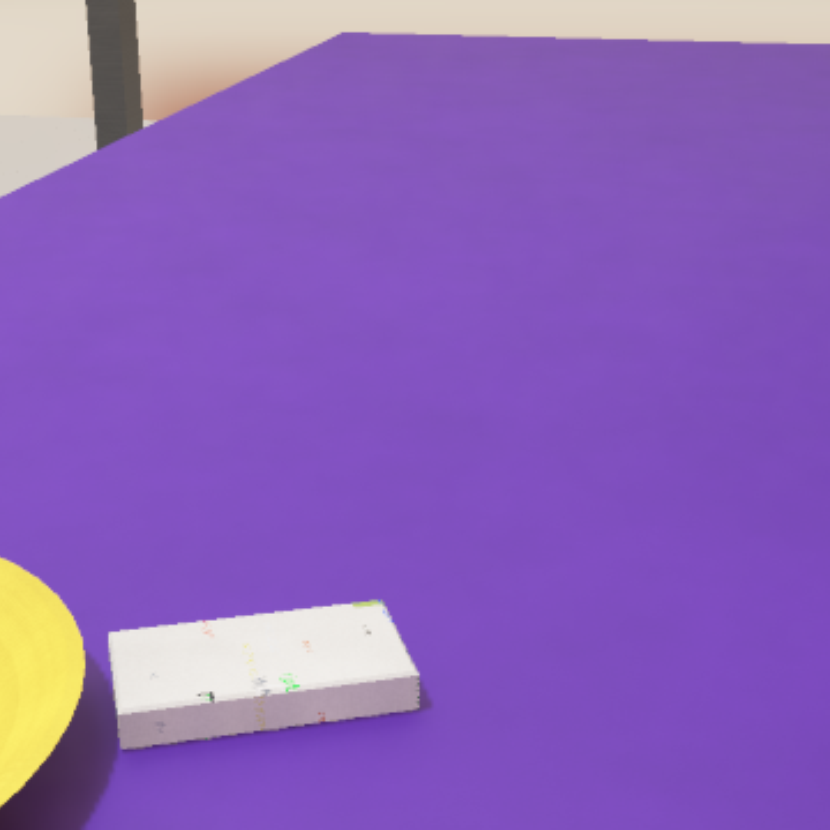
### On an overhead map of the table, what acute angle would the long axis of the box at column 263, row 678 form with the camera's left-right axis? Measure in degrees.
14

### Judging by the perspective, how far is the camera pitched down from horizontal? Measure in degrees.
21

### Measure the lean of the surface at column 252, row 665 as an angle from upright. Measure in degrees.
90

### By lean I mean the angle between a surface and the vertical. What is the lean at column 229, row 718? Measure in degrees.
0

